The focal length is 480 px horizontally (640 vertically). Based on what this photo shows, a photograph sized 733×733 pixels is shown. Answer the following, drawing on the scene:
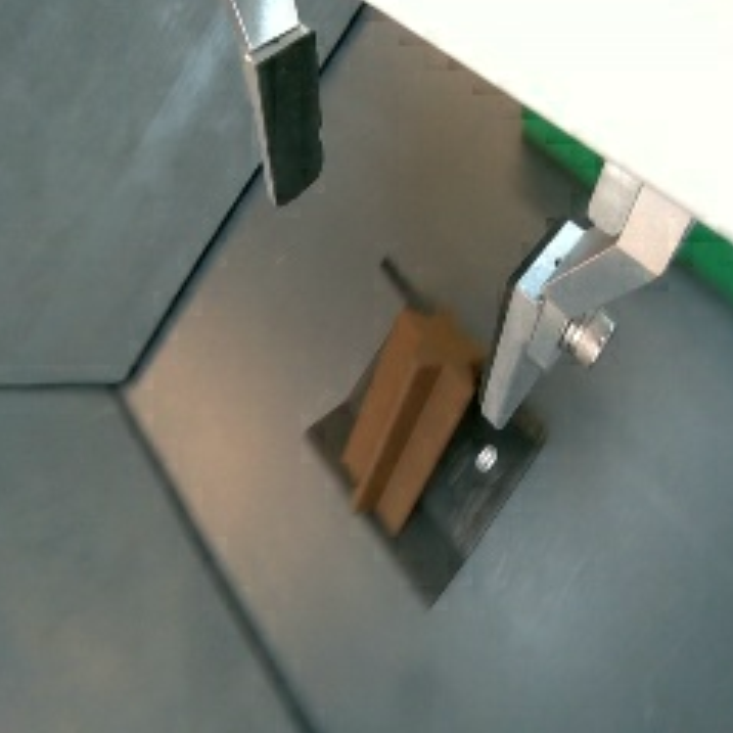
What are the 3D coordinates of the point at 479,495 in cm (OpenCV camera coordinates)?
(7.5, 6.4, 31.8)

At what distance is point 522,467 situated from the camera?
1.021 feet

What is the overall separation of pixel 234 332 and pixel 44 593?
19.8 cm

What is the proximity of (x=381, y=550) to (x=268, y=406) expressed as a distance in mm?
125

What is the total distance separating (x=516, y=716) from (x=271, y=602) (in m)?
0.18

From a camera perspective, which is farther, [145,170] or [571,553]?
[145,170]

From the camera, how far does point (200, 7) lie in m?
0.38

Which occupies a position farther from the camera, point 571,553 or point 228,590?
point 228,590

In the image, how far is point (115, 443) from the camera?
1.351 ft

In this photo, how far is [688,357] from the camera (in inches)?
11.59

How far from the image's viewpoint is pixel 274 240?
0.41 meters

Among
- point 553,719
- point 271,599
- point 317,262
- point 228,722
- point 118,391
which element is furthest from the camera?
point 118,391

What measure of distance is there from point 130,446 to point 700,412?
1.407 ft

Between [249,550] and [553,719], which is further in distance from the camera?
[249,550]

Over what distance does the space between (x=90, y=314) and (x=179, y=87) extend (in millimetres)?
164

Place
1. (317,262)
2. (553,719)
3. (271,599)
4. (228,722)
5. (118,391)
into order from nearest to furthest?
1. (553,719)
2. (228,722)
3. (271,599)
4. (317,262)
5. (118,391)

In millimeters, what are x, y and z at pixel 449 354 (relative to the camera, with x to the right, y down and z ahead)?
(44, -5, 254)

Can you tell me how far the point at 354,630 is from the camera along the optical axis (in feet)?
1.12

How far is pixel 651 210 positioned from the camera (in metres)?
0.09

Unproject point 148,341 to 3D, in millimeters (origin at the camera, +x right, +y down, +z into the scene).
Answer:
(-199, -17, 436)

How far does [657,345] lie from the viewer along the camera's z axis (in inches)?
11.85

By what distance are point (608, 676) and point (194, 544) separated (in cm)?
30.6

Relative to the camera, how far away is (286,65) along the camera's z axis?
5.40 inches
